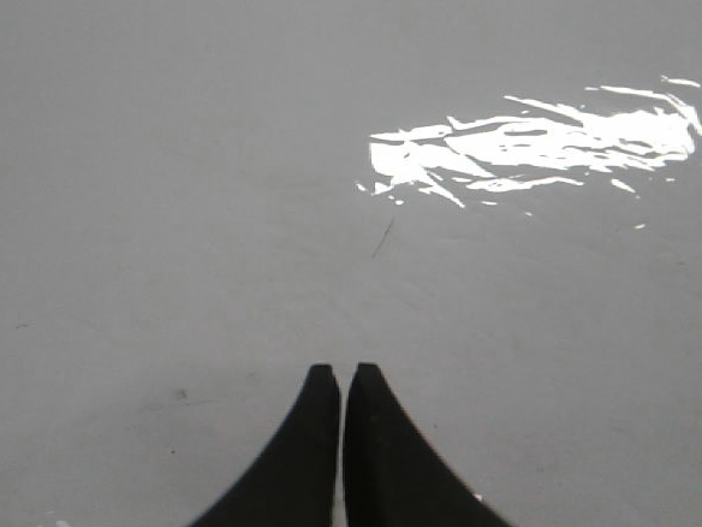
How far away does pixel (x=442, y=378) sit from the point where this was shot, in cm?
Roughly 20.1 cm.
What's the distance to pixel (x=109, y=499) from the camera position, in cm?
Roughly 19.6 cm.
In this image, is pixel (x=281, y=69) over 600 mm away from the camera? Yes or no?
No.
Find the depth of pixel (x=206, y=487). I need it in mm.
Roughly 196 mm.
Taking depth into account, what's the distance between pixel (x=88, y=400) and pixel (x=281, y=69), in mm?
Roughly 146 mm.
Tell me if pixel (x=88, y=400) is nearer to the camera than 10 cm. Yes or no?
No.
